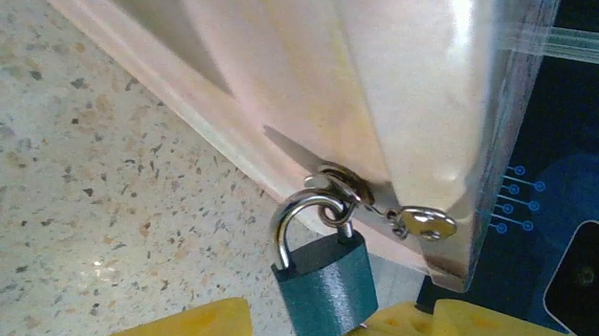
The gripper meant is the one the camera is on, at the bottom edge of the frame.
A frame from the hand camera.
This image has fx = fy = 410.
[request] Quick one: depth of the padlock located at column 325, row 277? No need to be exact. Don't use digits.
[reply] Four inches.
